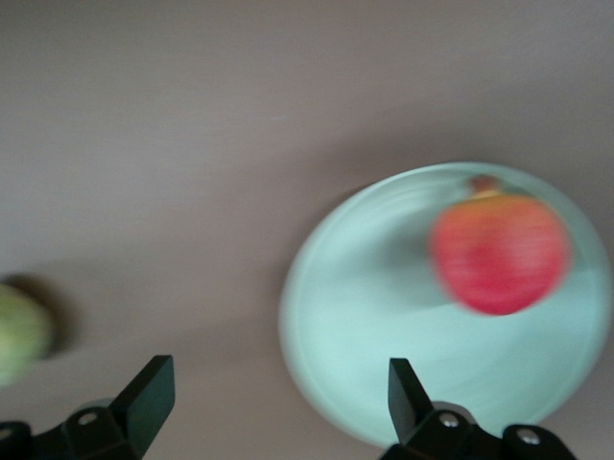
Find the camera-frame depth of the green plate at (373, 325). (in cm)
29.6
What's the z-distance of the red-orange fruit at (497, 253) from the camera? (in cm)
21.6
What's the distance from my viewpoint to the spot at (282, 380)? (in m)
0.315
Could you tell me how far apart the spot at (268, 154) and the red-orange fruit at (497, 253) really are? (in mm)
168
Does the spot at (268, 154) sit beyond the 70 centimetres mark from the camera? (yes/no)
no
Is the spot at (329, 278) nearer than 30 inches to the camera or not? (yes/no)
yes
